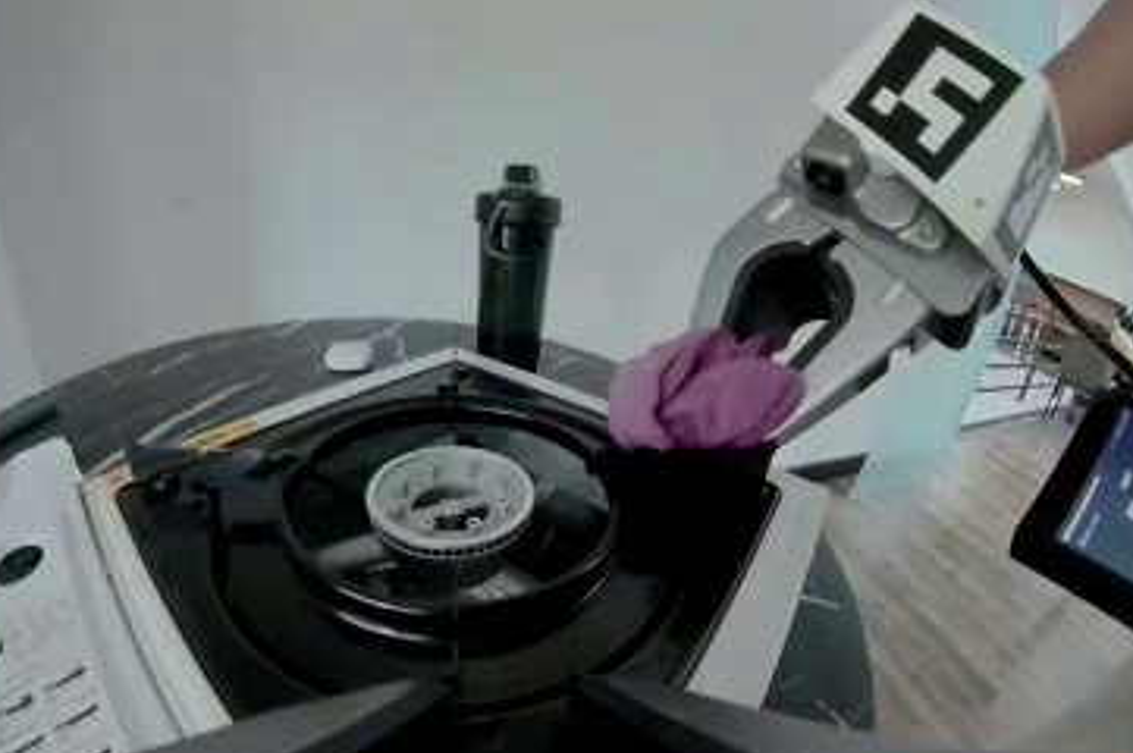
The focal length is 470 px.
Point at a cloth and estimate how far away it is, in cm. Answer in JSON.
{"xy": [704, 390], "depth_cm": 18.4}
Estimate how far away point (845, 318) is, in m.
0.17
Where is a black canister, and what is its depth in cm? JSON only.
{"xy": [513, 271], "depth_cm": 45.0}
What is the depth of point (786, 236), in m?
0.19
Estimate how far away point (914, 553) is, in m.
1.41
